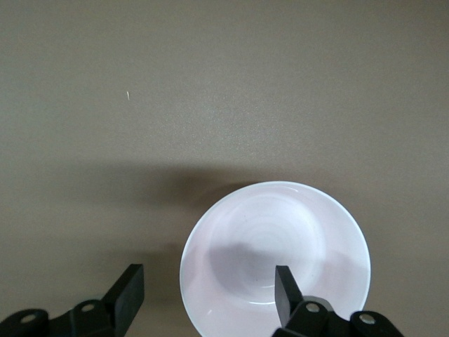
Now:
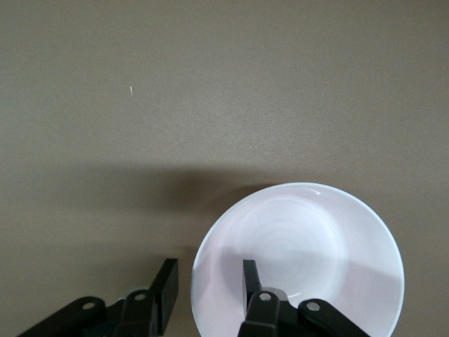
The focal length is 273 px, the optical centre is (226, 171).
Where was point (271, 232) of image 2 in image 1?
[255, 226]
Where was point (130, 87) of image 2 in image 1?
[127, 92]
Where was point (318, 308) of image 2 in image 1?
on the gripper
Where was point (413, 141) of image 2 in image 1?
[387, 144]
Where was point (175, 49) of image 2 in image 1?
[169, 57]
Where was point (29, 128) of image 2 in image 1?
[33, 129]
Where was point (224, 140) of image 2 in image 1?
[213, 141]
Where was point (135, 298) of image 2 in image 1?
on the gripper
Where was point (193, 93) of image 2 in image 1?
[185, 97]
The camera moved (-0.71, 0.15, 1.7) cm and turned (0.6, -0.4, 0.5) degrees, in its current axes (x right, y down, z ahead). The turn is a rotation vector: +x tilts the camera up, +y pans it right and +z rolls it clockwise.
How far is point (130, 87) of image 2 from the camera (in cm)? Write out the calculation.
In image 1: (127, 92)
Lens distortion: small
Without the rotation = (127, 92) rotated by (-0.6, 0.4, -0.5) degrees = (129, 96)
Shift in y = 96 − 87 = 9 px, too small to triangulate
Estimated depth ≈ 18.3 cm
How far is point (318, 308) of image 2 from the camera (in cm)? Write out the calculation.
In image 1: it moves with the camera, so can't triangulate
Estimated depth ≈ 10.5 cm
